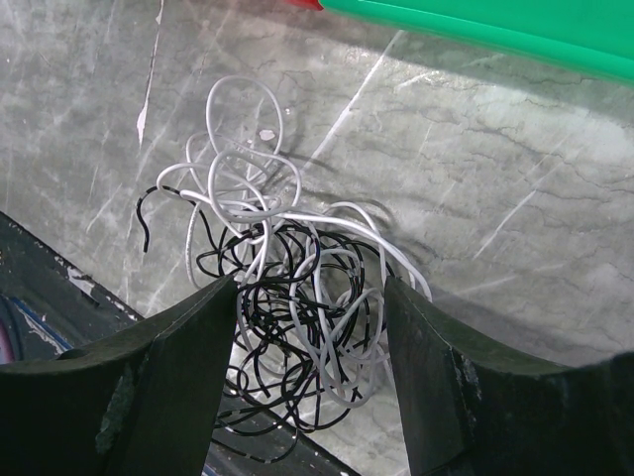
| the green plastic bin at x=586, y=35 ahead of fingertips along the gripper's axis | 1.5cm. |
| the green plastic bin at x=586, y=35 L/R of the gripper | Right. |
